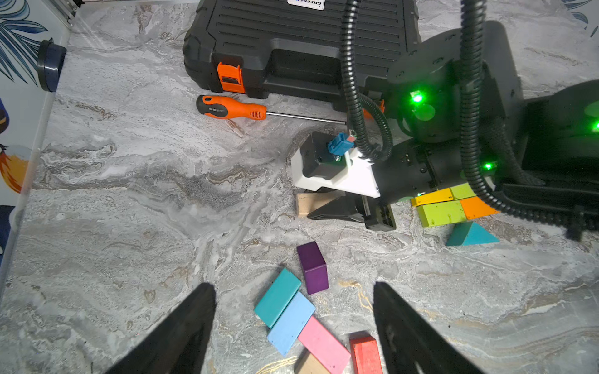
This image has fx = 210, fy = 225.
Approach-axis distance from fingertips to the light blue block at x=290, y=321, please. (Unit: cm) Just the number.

9.0

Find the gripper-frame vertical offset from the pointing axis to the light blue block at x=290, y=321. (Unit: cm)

down: 17.4

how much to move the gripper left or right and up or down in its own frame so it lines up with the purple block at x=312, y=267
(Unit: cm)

right: 2.2; down: 12.6

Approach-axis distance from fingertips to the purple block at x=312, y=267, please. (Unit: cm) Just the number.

12.5

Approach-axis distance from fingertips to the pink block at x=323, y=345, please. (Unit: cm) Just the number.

7.5

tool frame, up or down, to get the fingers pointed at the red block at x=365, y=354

down

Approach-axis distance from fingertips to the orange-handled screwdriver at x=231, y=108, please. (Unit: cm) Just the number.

27.8

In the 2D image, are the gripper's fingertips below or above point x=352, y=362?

above

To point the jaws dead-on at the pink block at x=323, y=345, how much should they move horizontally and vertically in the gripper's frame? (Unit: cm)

right: 3.4; down: 19.2

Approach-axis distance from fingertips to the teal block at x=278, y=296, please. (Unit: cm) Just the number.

10.8

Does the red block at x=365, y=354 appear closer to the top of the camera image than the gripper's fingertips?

no

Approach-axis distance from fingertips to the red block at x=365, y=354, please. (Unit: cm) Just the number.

7.0

